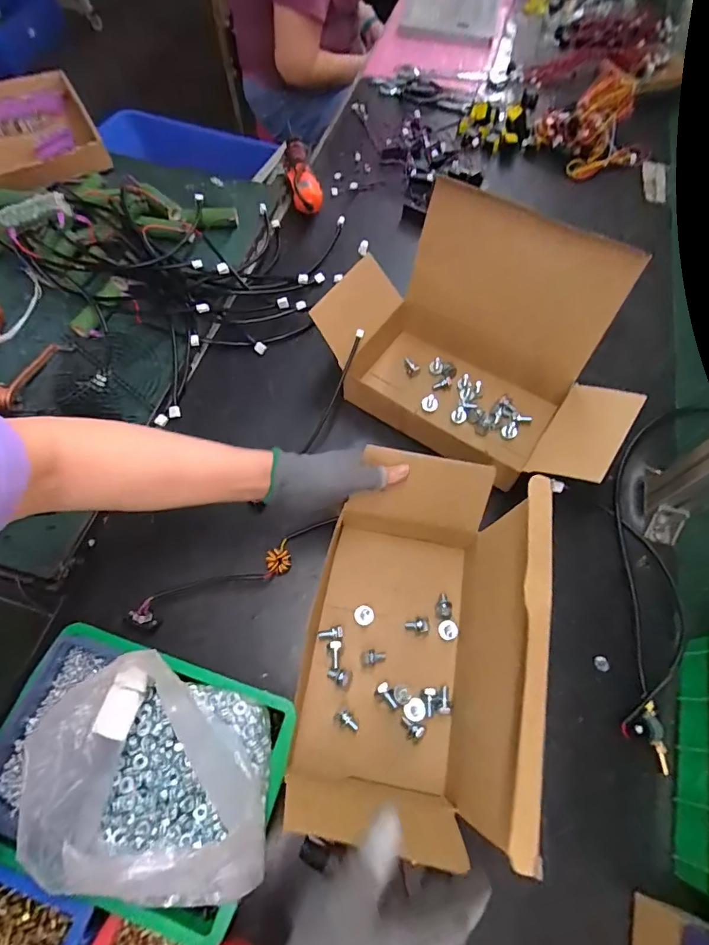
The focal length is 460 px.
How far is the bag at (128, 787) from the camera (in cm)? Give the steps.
Edge pixels: (144, 649), (144, 907)
Real size ≈ 19.9 cm
Apparent size = 907 - 649 = 258 px
Depth = focal length · real size / apparent size = 460 · 19.9 / 258 = 35.5 cm
